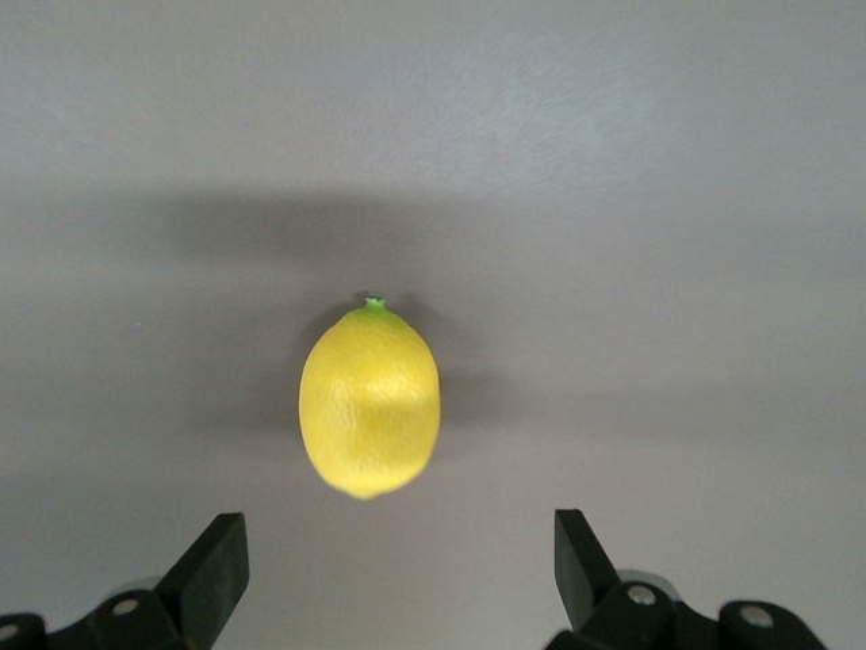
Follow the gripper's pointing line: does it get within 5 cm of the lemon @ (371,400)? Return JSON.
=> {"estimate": true}
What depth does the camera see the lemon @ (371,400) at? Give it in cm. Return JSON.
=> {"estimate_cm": 21.0}
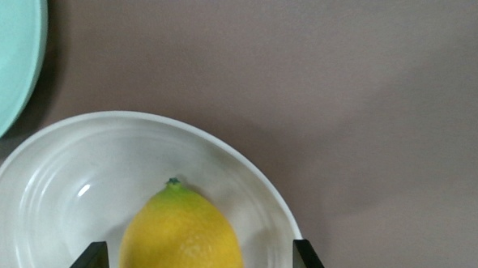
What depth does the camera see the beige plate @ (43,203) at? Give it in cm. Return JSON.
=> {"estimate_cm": 18.6}
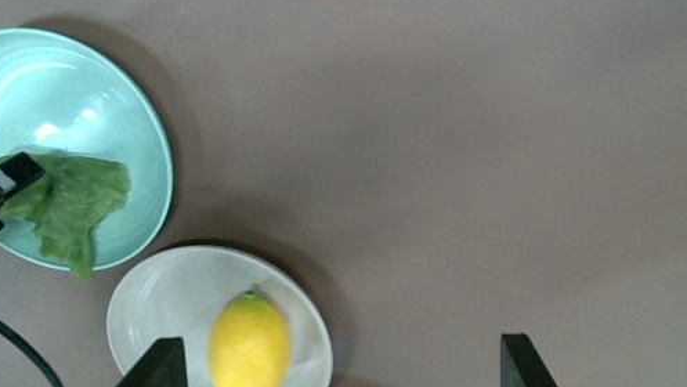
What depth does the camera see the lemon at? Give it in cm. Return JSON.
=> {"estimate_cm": 39.4}
